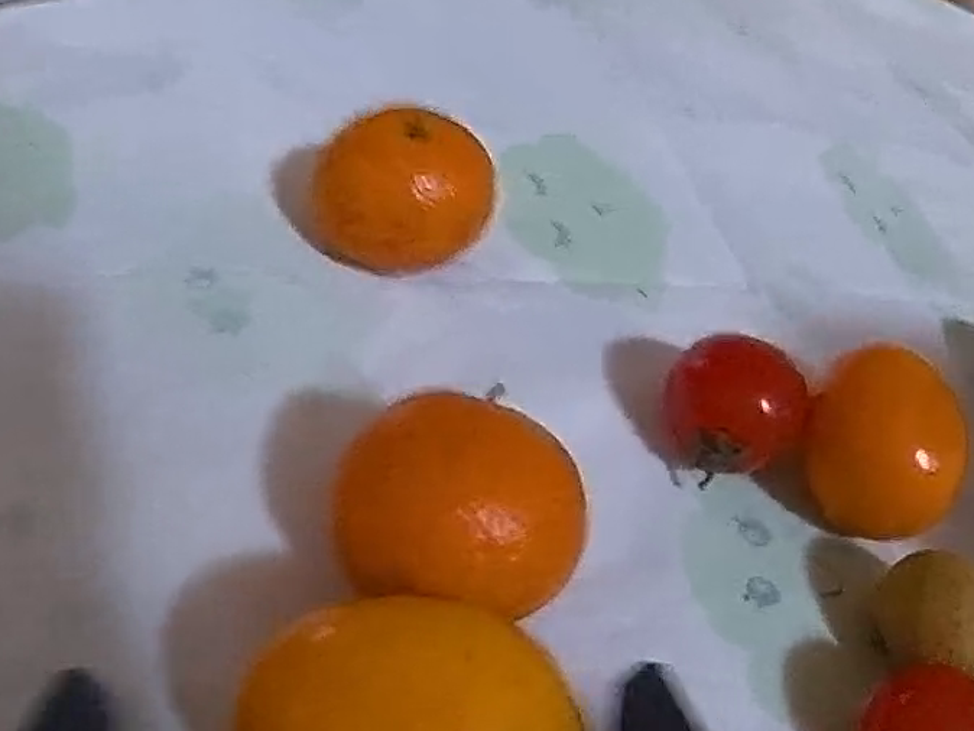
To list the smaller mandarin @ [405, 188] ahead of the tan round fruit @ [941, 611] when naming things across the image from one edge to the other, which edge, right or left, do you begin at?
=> Left.
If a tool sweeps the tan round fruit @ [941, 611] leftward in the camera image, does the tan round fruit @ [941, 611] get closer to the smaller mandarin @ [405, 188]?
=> Yes.
